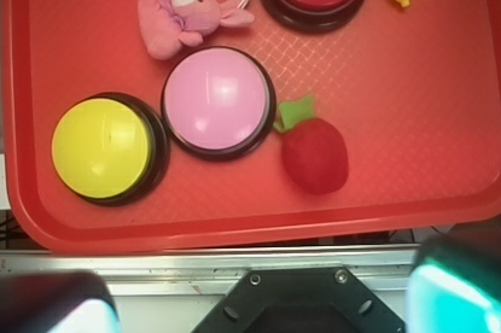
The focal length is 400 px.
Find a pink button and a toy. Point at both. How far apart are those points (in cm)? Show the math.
Pink button: pixel (217, 101), depth ≈ 27.5 cm
Toy: pixel (174, 17), depth ≈ 28.3 cm
Gap in the image plane ≈ 7.0 cm
Depth gap = 28.3 - 27.5 = 0.8 cm
Straight-line distance = √(gap in the image plane² + depth gap²) = √(7.0² + 0.8²) = 7.0 cm
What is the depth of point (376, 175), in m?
0.304
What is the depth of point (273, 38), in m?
0.307
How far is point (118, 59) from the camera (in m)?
0.301
